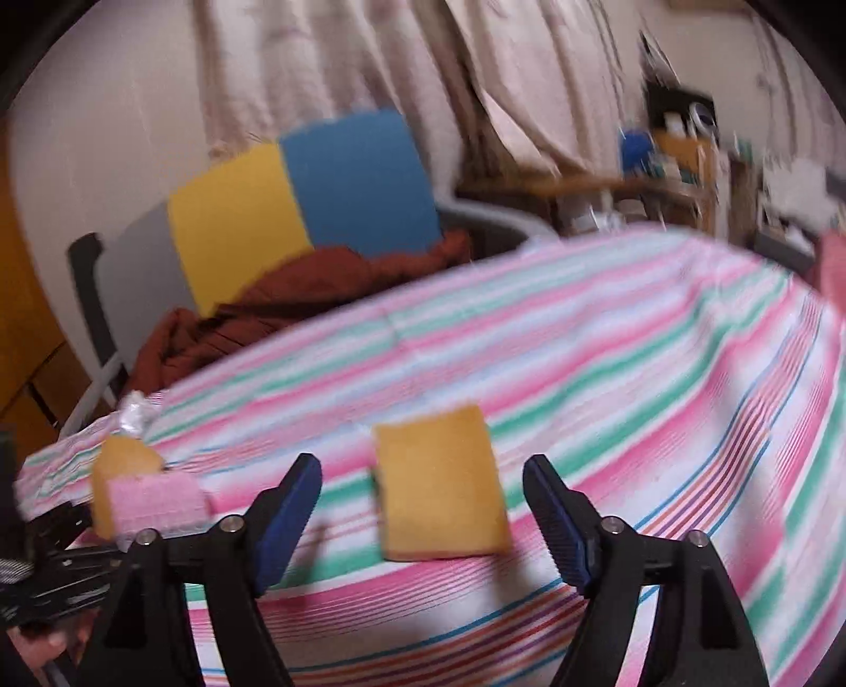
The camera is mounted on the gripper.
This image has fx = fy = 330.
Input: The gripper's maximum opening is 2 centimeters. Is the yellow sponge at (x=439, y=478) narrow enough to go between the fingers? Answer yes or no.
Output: no
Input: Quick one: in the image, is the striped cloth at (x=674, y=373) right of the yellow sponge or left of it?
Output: right
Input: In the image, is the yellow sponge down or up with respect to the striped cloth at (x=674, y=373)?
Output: down
